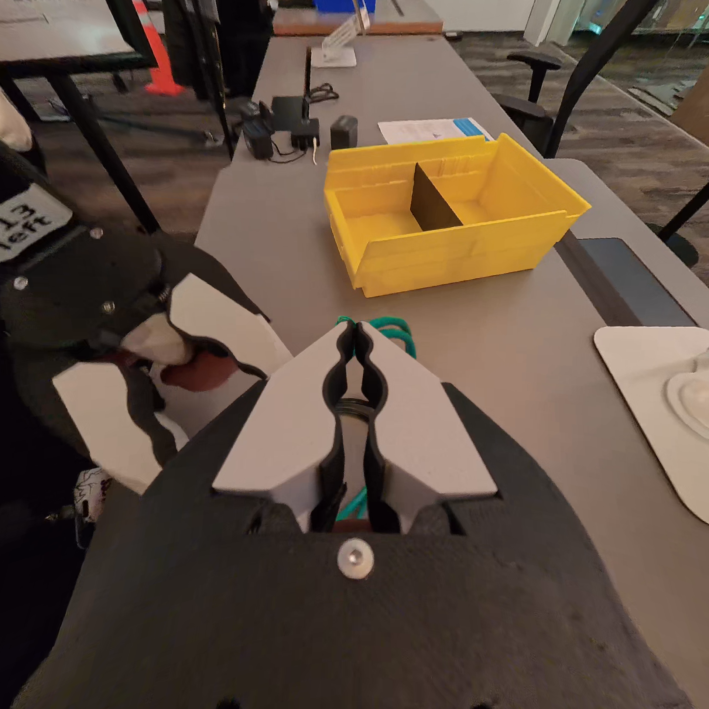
the point at (x=424, y=10) range from camera ... 142 centimetres
the point at (x=9, y=380) distance to camera ... 25 centimetres
foreground pick, the point at (x=387, y=18) vs the point at (x=28, y=97) ... the point at (x=387, y=18)
measured depth of the point at (x=677, y=291) ... 43 centimetres
viewer distance to the point at (x=341, y=35) ... 109 centimetres
